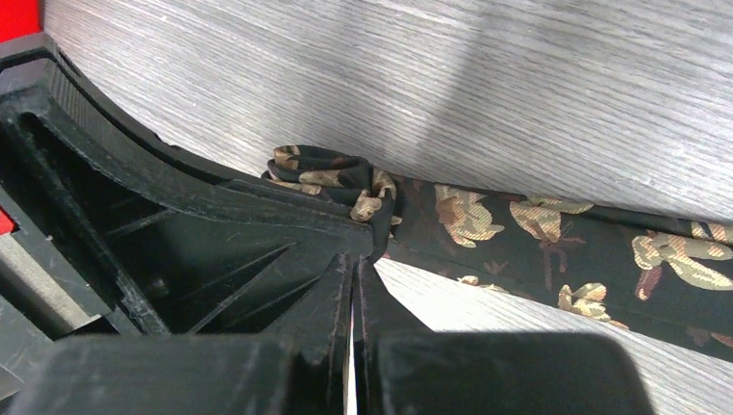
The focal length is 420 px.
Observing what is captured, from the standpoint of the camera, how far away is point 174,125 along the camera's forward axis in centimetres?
24.4

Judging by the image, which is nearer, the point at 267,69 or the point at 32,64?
the point at 32,64

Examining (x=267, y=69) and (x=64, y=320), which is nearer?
(x=64, y=320)

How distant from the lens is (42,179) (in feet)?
0.264

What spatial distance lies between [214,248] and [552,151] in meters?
0.126

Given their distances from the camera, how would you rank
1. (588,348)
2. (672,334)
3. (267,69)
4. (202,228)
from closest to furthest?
1. (588,348)
2. (202,228)
3. (672,334)
4. (267,69)

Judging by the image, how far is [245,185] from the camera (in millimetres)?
131

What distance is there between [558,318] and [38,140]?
19.1 cm

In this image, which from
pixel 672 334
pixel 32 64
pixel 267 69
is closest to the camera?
pixel 32 64

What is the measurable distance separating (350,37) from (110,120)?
0.105 m

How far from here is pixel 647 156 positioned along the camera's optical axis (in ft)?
0.478

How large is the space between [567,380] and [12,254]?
0.095m

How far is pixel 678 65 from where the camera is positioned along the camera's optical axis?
13.3 centimetres

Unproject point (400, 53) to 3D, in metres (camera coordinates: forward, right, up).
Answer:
(0.170, 0.014, 0.063)

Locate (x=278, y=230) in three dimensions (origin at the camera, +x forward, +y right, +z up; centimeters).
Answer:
(13.1, -2.8, -0.7)

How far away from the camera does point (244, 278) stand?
13.2 cm

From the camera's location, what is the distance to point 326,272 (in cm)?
12.2

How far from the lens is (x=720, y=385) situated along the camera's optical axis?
6.41 inches

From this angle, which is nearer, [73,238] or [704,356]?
[73,238]

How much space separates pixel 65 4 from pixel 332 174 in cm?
20.7

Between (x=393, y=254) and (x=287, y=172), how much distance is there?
62 millimetres

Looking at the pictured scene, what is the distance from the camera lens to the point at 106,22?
0.777 ft

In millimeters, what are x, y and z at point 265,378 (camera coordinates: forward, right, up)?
(33, -8, -14)
